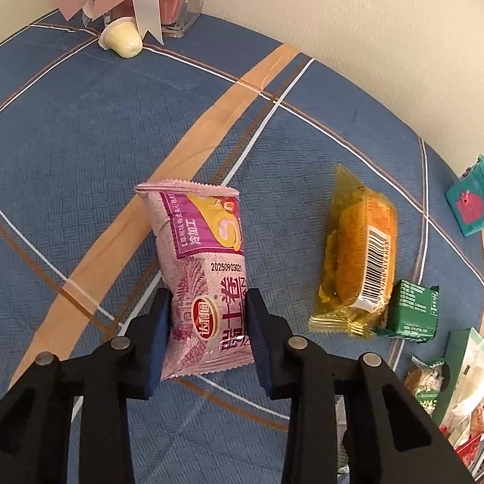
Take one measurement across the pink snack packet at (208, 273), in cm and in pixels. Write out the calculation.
Real span ≈ 3.9 cm
Endpoints: (163, 280), (245, 269)
Apparent span = √((245 - 163)² + (280 - 269)²) = 83 px
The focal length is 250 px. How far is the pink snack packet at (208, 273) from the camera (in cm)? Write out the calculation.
Depth = focal length × real span / apparent span = 250 × 3.9 / 83 = 11.7 cm
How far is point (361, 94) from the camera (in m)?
0.26
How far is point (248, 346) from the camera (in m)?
0.11
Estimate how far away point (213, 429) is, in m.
0.12
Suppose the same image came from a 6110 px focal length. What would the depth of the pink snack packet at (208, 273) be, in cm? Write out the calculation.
Depth = focal length × real span / apparent span = 6110 × 3.9 / 83 = 287.1 cm
